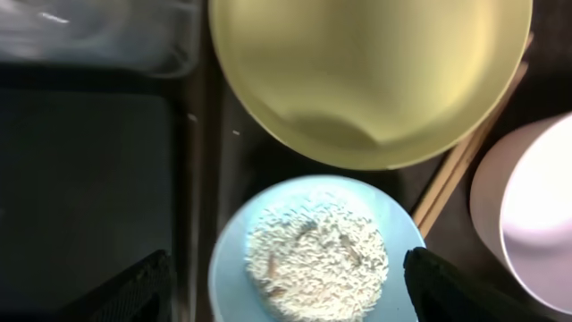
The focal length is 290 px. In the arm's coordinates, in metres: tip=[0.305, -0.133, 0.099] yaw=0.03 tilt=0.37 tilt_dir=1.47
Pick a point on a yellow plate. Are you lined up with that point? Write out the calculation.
Yellow plate: pixel (368, 79)
Going straight down, the gripper lands at: (279, 199)
Gap right in the image ≈ 0.057 m
Gap up in the image ≈ 0.079 m
Image right, in the arm's axes = (cos(yaw), sin(yaw)) = (cos(0.03), sin(0.03)) = (1.000, 0.030)
Image up, in the arm's axes = (-sin(yaw), cos(yaw)) = (-0.030, 1.000)
Move = gap right * image right + gap up * image up = 0.057 * (1.000, 0.030) + 0.079 * (-0.030, 1.000) = (0.055, 0.081) m
New position = tip + move = (0.305, -0.133) + (0.055, 0.081) = (0.360, -0.052) m
Distance to move = sqrt(0.055^2 + 0.081^2) = 0.098 m
Lined up (within 0.02 m)? 0.098 >= 0.02, so no
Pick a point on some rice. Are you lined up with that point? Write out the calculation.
Rice: pixel (316, 256)
Going straight down, the gripper lands at: (279, 199)
Gap right in the image ≈ 0.024 m
Gap up in the image ≈ -0.037 m
Image right, in the arm's axes = (cos(yaw), sin(yaw)) = (cos(0.03), sin(0.03)) = (1.000, 0.030)
Image up, in the arm's axes = (-sin(yaw), cos(yaw)) = (-0.030, 1.000)
Move = gap right * image right + gap up * image up = 0.024 * (1.000, 0.030) + (-0.037) * (-0.030, 1.000) = (0.025, -0.036) m
New position = tip + move = (0.305, -0.133) + (0.025, -0.036) = (0.330, -0.169) m
Distance to move = sqrt(0.025^2 + (-0.036)^2) = 0.044 m
Lined up (within 0.02 m)? 0.044 >= 0.02, so no
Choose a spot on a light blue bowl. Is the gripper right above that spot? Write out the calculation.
Light blue bowl: pixel (233, 293)
Going straight down, the gripper lands at: (279, 199)
Gap right in the image ≈ -0.029 m
Gap up in the image ≈ -0.056 m
Image right, in the arm's axes = (cos(yaw), sin(yaw)) = (cos(0.03), sin(0.03)) = (1.000, 0.030)
Image up, in the arm's axes = (-sin(yaw), cos(yaw)) = (-0.030, 1.000)
Move = gap right * image right + gap up * image up = -0.029 * (1.000, 0.030) + (-0.056) * (-0.030, 1.000) = (-0.027, -0.057) m
New position = tip + move = (0.305, -0.133) + (-0.027, -0.057) = (0.278, -0.190) m
Distance to move = sqrt((-0.027)^2 + (-0.057)^2) = 0.063 m
Lined up (within 0.02 m)? 0.063 >= 0.02, so no
